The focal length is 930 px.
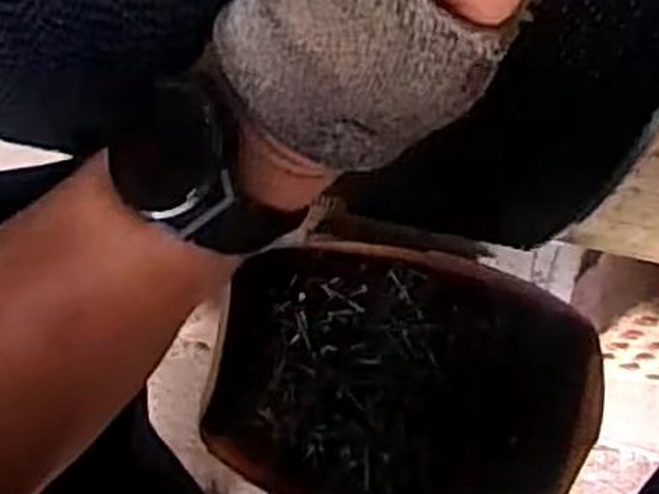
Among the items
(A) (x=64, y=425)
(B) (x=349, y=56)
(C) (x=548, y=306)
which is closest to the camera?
(B) (x=349, y=56)

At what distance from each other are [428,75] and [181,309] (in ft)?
0.455

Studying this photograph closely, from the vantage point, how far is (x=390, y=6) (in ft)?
0.790

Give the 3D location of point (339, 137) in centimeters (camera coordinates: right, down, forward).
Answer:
(0.3, -3.3, 28.7)

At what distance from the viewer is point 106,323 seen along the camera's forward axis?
1.055ft

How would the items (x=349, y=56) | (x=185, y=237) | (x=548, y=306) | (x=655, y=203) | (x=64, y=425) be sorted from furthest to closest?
(x=548, y=306), (x=655, y=203), (x=64, y=425), (x=185, y=237), (x=349, y=56)

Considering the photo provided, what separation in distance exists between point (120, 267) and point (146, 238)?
1.3 centimetres

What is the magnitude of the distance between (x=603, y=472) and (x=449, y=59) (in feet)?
2.545

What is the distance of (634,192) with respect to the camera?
16.16 inches

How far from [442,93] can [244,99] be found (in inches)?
2.67

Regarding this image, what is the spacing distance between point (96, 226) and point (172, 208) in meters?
0.029

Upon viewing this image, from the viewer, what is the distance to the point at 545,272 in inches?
36.04

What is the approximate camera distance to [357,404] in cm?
47.8

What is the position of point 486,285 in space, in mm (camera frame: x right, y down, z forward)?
(84, 21, 492)

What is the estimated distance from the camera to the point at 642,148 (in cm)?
37.4

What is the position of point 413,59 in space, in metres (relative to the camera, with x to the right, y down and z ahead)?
(0.022, -0.049, 0.248)

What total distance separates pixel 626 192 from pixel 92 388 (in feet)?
0.794

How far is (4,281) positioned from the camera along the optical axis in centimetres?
32.4

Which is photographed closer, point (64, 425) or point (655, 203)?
point (64, 425)

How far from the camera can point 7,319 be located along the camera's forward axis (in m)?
0.318

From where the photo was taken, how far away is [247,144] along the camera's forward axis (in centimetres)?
30.3

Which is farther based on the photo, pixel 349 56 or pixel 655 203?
pixel 655 203

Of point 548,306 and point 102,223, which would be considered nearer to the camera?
point 102,223
